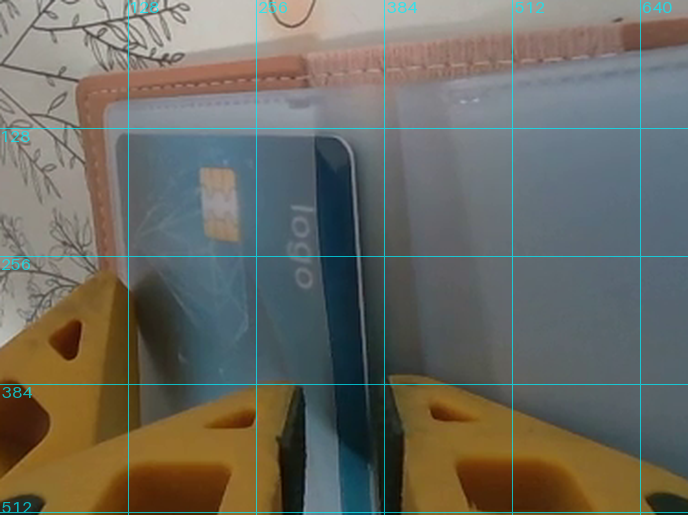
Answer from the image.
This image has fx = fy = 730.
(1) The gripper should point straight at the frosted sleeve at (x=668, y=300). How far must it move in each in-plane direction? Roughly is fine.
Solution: right: 35 mm, up: 24 mm
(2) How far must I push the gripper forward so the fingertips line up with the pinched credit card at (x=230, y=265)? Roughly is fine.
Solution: 22 mm
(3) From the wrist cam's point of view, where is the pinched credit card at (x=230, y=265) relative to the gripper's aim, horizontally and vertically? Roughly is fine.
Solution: left: 17 mm, up: 8 mm
